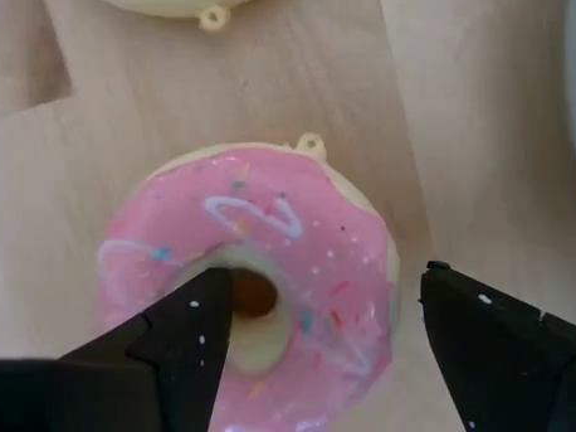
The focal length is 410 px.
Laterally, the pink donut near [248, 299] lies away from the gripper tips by 2.1 centimeters to the left.
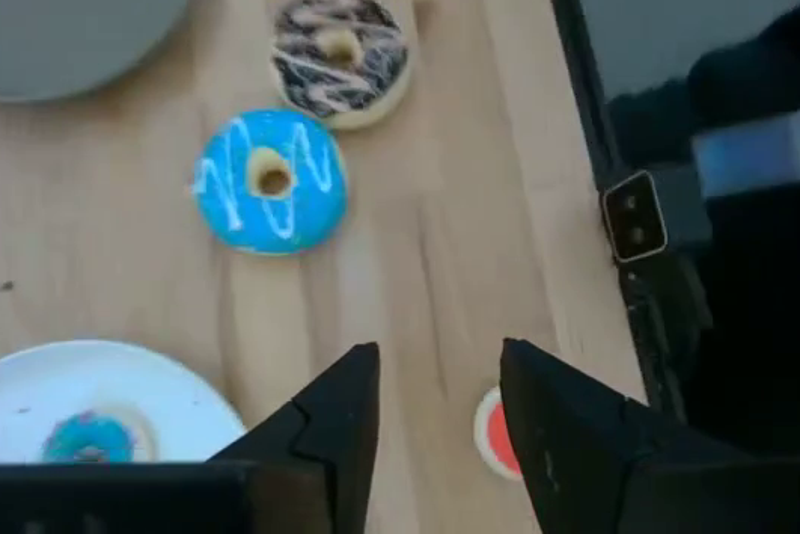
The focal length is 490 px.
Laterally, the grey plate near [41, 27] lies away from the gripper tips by 21.7 centimeters to the left.
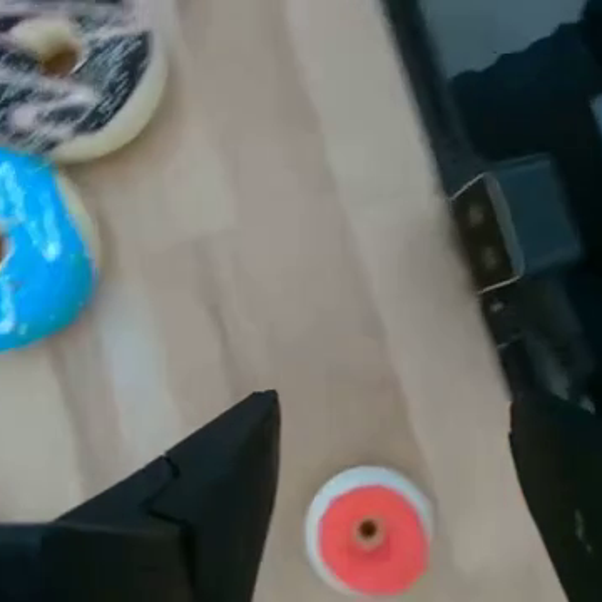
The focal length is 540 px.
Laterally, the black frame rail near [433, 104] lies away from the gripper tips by 3.2 centimeters to the right.
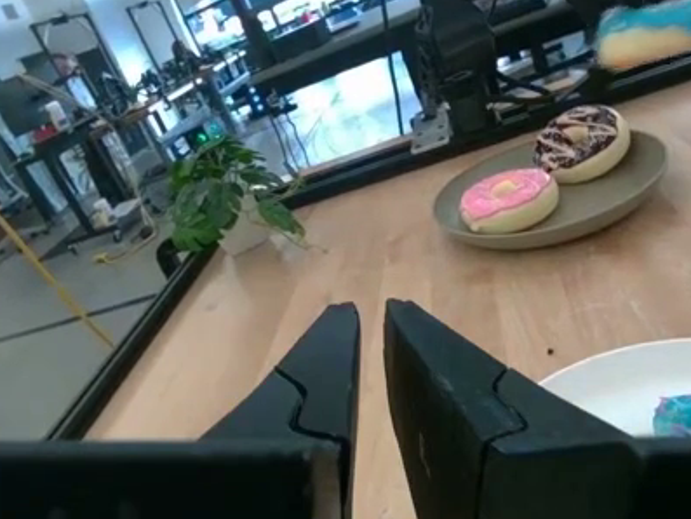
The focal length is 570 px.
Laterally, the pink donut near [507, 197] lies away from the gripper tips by 15.0 centimeters to the right.
